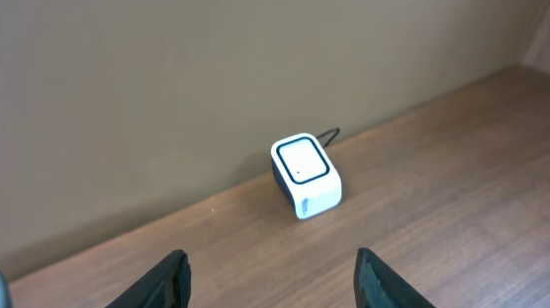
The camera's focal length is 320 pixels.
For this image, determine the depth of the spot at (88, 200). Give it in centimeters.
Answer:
49.4 cm
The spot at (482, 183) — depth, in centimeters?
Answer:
58.3 cm
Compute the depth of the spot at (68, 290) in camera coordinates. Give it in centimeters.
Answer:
47.5 cm
